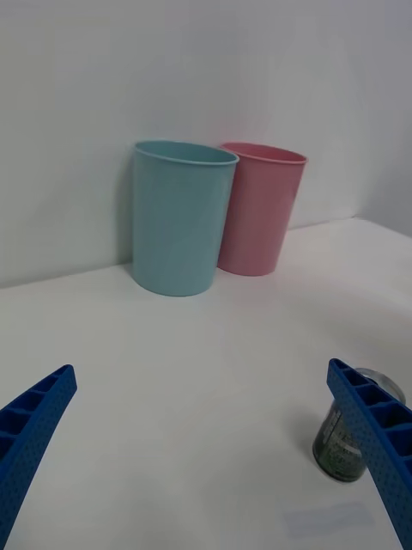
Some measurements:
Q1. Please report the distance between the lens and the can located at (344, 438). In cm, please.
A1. approx. 30.3 cm

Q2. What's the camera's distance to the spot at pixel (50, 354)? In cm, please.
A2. approx. 42.5 cm

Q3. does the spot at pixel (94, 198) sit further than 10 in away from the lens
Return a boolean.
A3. true

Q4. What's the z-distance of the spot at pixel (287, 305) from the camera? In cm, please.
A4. approx. 59.3 cm

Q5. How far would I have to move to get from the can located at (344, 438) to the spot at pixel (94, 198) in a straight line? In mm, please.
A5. approx. 484 mm

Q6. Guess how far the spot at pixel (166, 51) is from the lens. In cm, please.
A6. approx. 51.2 cm

